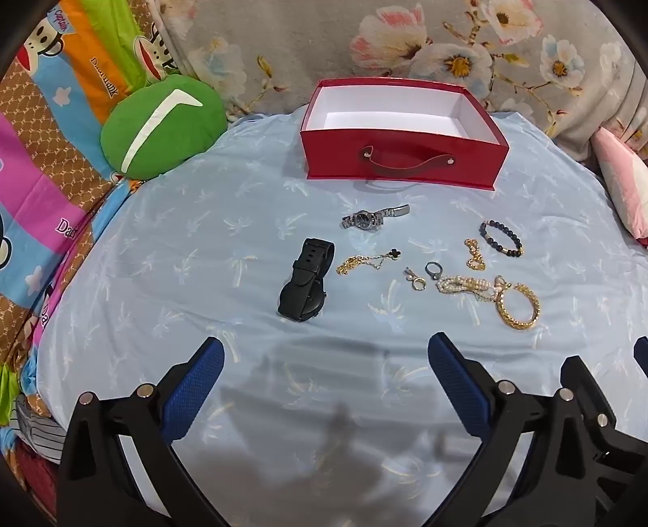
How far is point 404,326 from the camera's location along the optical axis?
0.226 meters

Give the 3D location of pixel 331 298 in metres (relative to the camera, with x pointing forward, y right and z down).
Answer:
(0.256, 0.008, 0.036)

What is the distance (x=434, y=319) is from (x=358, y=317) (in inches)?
3.06

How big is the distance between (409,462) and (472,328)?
0.142 m

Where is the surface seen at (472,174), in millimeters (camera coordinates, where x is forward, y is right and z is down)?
(334, 241, -144)

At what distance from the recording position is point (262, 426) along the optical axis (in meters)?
0.180

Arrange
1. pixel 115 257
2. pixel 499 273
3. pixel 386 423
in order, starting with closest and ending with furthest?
1. pixel 386 423
2. pixel 499 273
3. pixel 115 257

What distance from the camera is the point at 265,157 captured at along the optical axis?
0.463m

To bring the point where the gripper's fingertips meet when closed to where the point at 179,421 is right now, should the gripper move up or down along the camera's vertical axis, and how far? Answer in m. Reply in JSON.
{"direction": "down", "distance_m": 0.020}

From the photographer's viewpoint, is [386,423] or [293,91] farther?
[293,91]

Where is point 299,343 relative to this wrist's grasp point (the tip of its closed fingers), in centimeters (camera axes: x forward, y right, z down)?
(9.7, -2.3, 4.1)

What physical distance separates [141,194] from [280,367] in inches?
21.08

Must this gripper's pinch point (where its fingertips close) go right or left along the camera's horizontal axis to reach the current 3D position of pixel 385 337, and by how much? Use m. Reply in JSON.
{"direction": "right", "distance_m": 0.058}

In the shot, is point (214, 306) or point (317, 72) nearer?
point (214, 306)

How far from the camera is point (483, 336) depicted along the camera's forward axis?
206mm

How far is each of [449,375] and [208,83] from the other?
80.4 cm

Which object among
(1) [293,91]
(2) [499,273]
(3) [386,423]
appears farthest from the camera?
(1) [293,91]

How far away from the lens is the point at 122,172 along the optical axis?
0.454 m

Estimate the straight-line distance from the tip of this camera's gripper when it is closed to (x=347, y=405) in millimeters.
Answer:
105

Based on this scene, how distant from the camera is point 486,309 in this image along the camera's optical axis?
22.4 centimetres

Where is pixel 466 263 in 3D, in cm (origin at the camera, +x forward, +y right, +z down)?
(26.4, 17.0, 0.0)

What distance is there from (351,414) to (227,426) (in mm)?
113

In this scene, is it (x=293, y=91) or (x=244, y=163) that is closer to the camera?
(x=244, y=163)

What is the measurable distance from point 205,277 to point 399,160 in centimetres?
32.0

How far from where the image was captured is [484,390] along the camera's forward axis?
63 millimetres

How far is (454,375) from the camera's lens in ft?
0.265

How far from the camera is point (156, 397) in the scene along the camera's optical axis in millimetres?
61
